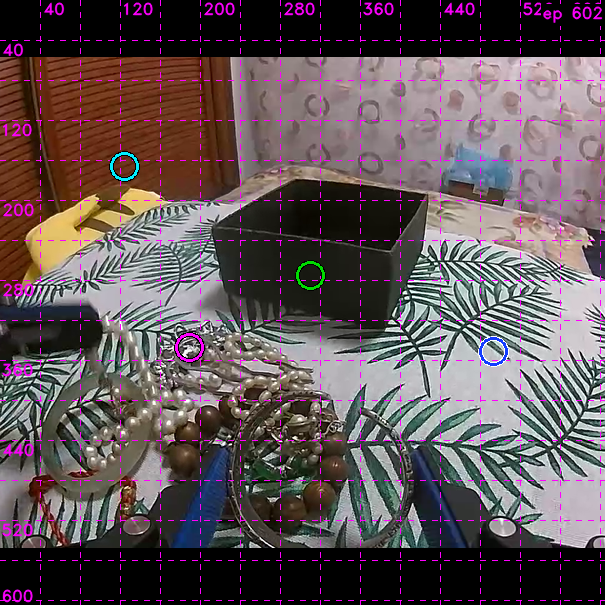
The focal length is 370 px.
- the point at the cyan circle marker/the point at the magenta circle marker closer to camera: The point at the magenta circle marker
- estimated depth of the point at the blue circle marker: 21.1 cm
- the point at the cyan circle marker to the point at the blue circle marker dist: 110.7 cm
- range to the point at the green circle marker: 23.4 cm
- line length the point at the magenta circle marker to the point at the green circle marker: 8.8 cm
